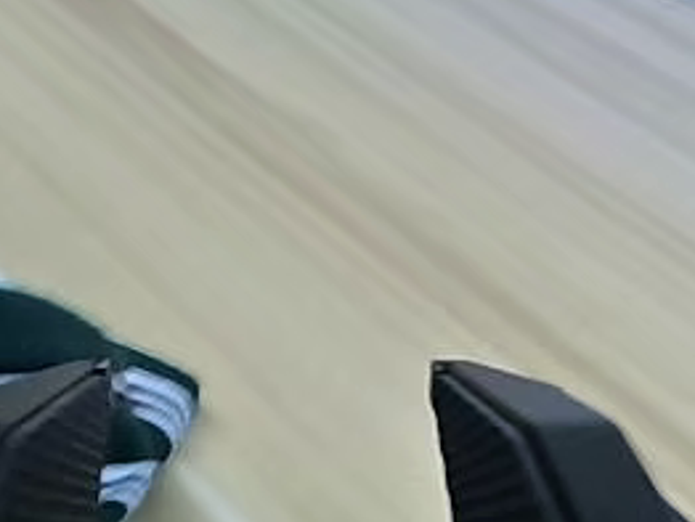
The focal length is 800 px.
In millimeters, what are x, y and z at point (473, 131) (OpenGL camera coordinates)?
(49, 51, -326)

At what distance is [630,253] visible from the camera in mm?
297

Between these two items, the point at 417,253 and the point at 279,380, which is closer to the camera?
the point at 279,380

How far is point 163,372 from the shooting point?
0.162 meters

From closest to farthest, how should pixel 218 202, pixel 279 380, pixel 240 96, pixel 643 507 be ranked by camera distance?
pixel 643 507, pixel 279 380, pixel 218 202, pixel 240 96

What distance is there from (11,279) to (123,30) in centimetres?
13.8

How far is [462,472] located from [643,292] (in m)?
0.206

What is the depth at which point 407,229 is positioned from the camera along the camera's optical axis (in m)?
0.251

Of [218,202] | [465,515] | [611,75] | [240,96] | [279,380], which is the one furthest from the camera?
[611,75]

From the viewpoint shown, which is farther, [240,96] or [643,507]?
[240,96]

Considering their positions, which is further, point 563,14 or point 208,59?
point 563,14

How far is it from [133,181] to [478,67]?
0.216 meters

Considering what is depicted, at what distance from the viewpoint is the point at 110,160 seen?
0.721 ft

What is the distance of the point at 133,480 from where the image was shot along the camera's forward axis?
0.471 ft

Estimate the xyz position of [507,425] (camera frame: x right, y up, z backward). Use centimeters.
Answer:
(1.5, -1.6, -7.8)

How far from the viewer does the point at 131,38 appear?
0.277 meters

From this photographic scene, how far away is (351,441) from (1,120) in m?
0.129

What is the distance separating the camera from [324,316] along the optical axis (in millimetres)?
205

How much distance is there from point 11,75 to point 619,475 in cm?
21.5

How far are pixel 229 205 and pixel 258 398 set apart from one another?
7.0 cm

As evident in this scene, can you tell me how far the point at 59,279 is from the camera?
0.177m

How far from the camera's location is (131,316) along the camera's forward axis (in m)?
0.178

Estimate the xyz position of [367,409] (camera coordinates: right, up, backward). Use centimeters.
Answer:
(0.4, -3.4, -18.5)
